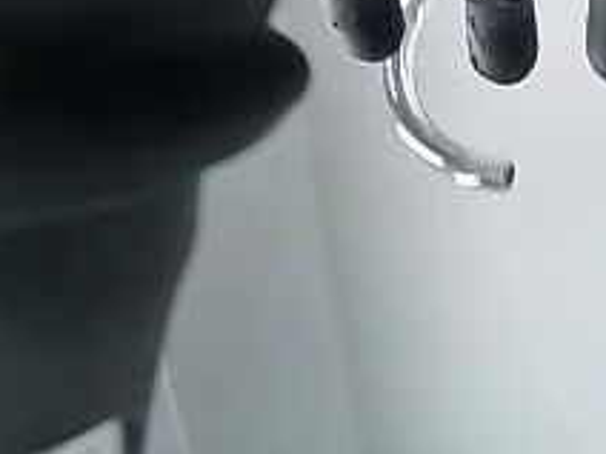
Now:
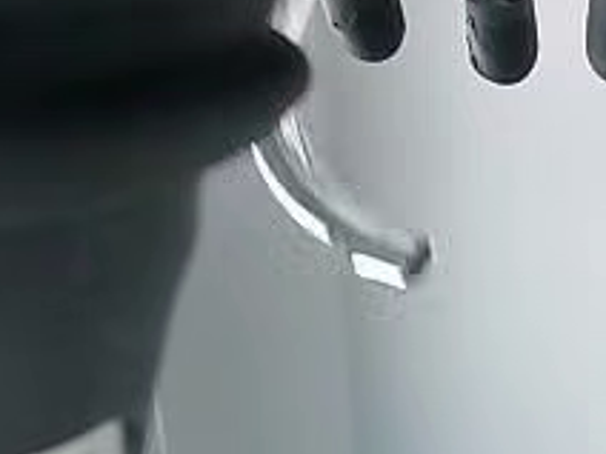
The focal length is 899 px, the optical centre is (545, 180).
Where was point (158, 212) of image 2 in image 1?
on the gripper
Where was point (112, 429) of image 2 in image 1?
on the gripper
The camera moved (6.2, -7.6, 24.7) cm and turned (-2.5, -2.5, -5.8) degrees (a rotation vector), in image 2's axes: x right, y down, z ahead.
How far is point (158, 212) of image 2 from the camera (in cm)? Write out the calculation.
Same point in image 1: it moves with the camera, so can't triangulate
Depth by eye: about 6.0 cm
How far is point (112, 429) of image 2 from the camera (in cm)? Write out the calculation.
Same point in image 1: it moves with the camera, so can't triangulate
Depth by eye: about 6.4 cm
